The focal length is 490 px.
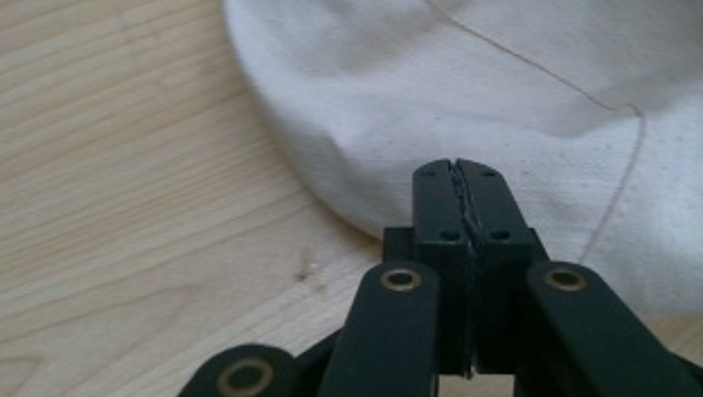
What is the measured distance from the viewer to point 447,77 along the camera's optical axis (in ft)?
0.515

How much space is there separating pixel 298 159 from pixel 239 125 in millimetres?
36

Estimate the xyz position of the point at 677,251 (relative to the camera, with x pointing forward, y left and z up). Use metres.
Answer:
(0.108, -0.076, -0.013)

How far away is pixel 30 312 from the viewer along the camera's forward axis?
0.140 meters

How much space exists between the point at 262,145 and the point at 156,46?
0.057 metres

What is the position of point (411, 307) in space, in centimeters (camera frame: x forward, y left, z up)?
(6.6, -0.8, -1.5)

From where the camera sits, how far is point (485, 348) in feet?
0.256

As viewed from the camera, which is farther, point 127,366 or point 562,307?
point 127,366

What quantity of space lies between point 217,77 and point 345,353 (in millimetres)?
134

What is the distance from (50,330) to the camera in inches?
5.45

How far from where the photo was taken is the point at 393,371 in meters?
0.056

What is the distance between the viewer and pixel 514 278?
2.95 inches

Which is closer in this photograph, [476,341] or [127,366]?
[476,341]

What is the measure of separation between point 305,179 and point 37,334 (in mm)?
80

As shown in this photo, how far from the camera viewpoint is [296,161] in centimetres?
14.6

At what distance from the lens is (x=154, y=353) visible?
0.443ft

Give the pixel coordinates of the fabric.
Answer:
(555, 73)

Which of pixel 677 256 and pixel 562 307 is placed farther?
pixel 677 256
